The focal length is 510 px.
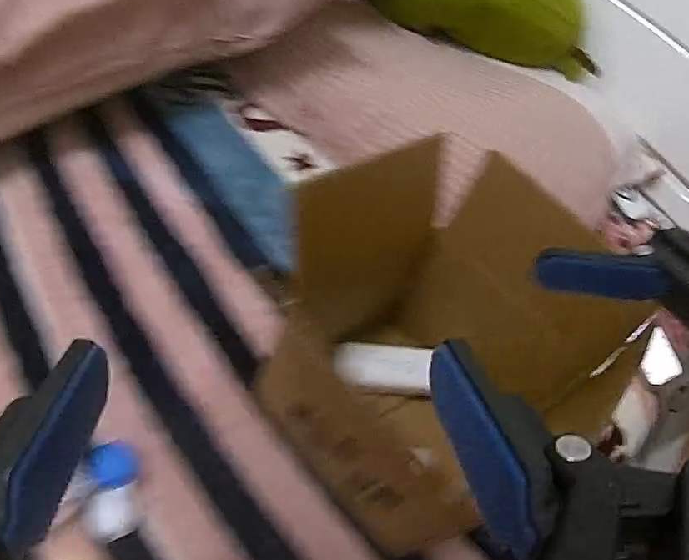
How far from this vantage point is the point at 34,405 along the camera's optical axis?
3.40 inches

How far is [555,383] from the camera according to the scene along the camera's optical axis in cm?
33.2

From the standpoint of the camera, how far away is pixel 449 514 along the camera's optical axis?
23.7 centimetres

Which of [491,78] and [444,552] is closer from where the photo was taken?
[444,552]

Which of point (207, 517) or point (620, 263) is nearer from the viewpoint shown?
point (620, 263)

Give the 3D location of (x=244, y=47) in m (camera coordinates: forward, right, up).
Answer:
(0.491, -0.101, 0.243)

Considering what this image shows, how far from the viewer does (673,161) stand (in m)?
0.624

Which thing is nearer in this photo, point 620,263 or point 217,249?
point 620,263

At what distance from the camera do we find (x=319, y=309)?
308 millimetres

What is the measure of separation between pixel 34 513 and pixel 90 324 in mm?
292

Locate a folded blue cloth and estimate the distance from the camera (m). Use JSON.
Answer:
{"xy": [238, 178], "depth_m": 0.481}

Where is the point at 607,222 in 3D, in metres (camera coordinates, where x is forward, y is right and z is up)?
(0.603, 0.346, 0.063)

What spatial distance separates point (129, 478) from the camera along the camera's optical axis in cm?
26.8

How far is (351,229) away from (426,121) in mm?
261

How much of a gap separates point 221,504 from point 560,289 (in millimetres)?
228

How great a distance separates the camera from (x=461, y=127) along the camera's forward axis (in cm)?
49.1

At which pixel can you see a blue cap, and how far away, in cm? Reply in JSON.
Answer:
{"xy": [115, 461], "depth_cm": 26.8}

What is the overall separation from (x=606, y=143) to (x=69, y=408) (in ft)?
2.049

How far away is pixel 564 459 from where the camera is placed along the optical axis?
82 mm
